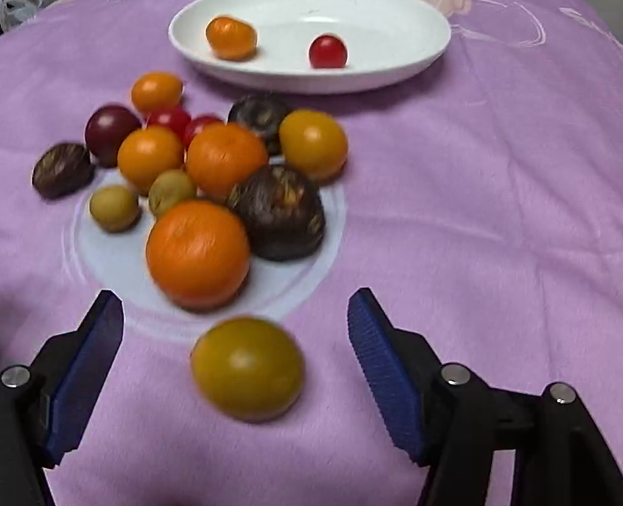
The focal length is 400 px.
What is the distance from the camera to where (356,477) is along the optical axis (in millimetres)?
132

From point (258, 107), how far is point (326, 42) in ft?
0.272

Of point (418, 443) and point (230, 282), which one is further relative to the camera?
point (230, 282)

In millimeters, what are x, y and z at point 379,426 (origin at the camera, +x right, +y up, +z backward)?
(29, -68, -144)

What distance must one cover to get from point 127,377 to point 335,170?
151 millimetres

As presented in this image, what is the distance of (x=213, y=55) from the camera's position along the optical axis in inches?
12.34

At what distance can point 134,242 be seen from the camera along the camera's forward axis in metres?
0.196

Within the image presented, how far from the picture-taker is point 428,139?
251 mm

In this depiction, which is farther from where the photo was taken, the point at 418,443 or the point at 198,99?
the point at 198,99

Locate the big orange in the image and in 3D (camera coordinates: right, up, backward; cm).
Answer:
(198, 255), at (-4.4, -0.1, -15.4)

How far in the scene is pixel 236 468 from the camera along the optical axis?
133mm

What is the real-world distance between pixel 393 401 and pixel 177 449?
0.092 m

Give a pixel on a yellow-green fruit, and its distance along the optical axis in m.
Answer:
(246, 366), 0.127 m

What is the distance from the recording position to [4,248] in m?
0.188

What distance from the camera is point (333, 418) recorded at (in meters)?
0.147

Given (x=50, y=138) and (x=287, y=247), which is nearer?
(x=287, y=247)

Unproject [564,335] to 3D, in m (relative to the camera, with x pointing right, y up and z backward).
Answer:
(0.121, -0.043, -0.159)

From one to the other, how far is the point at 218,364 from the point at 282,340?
2.3 centimetres

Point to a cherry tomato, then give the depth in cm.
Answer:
(327, 51), 26.8 cm

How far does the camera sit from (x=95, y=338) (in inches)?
3.48

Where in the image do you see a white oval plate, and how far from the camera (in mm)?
(374, 9), 369 mm
